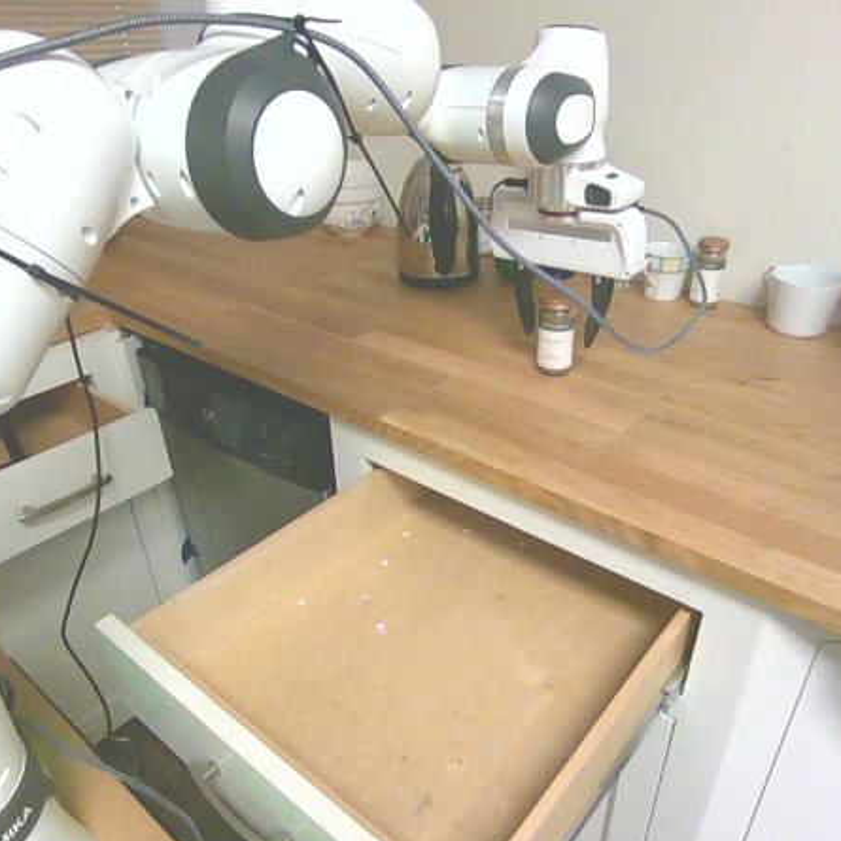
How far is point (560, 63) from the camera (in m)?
0.71
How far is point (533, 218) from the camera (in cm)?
87.1
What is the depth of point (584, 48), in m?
0.73
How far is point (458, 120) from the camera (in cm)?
73.8
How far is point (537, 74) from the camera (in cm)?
69.0
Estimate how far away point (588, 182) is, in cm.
78.7
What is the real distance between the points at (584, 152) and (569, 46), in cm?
10.4
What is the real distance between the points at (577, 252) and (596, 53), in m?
0.20
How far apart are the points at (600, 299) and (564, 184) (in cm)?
14.1
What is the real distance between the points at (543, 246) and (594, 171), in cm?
10.8
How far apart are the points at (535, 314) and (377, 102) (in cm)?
45.8
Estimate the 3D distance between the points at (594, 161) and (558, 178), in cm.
4.2
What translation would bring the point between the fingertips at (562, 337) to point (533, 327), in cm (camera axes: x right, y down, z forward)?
-3.4, -1.5, 1.7
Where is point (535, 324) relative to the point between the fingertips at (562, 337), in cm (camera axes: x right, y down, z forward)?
-3.1, -2.0, 1.8
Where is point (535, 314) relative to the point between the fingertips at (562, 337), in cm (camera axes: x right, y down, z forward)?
-3.2, -3.1, 1.1
